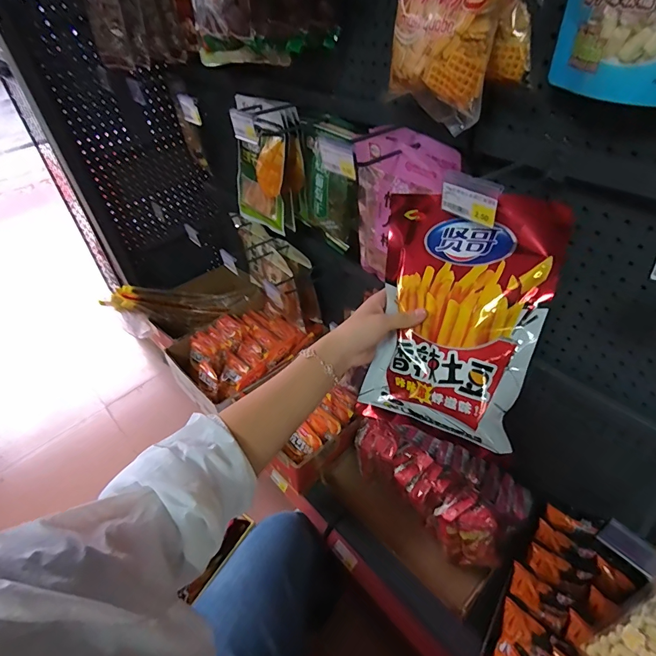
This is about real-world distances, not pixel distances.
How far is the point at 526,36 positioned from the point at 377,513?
877mm

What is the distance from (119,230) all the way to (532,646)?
131.1 cm

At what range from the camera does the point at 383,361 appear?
19.14 inches

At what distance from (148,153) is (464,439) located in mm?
1114

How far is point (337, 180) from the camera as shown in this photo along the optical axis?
72.5cm

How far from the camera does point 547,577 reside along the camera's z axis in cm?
68.7

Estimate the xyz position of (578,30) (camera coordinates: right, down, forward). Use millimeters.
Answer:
(251, -297, 403)

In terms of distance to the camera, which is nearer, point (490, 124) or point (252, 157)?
point (490, 124)

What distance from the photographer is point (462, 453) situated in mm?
881

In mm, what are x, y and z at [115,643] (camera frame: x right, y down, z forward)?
(-109, 162, 206)

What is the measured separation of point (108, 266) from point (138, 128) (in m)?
0.45

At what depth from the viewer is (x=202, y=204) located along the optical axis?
1272mm

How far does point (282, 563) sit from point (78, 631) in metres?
0.41

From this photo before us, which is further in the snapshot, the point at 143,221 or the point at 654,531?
the point at 143,221

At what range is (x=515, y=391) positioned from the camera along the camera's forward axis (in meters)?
0.41

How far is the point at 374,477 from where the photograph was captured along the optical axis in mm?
944

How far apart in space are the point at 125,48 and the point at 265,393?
81.0cm

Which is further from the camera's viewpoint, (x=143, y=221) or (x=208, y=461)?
(x=143, y=221)

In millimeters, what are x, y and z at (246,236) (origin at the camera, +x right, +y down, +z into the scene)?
(-225, -251, 1107)

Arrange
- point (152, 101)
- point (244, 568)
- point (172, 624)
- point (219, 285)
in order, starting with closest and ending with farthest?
point (172, 624) < point (244, 568) < point (152, 101) < point (219, 285)

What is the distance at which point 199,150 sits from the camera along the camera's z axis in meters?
1.04

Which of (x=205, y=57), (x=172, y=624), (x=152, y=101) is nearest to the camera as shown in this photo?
(x=172, y=624)

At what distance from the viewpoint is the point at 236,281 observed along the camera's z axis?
1.36 meters
